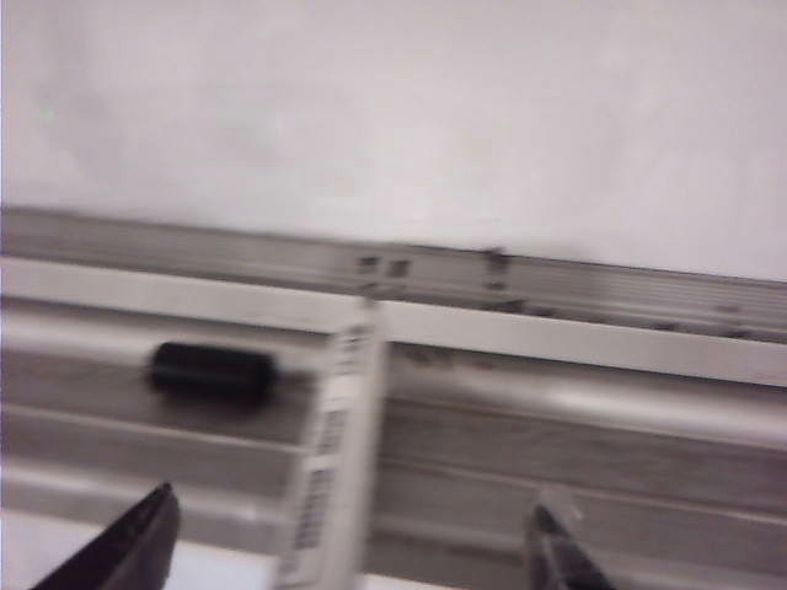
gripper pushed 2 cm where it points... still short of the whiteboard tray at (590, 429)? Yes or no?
yes
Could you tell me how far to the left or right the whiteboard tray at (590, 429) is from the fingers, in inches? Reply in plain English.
Lining my fingers up with the whiteboard tray at (590, 429) takes a sideways move of 2.4 in to the right.
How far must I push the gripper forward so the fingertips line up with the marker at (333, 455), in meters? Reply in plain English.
The along-axis distance from the fingertips to the marker at (333, 455) works out to 0.007 m.
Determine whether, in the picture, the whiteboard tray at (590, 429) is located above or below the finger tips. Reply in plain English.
The whiteboard tray at (590, 429) appears above the finger tips in the picture.
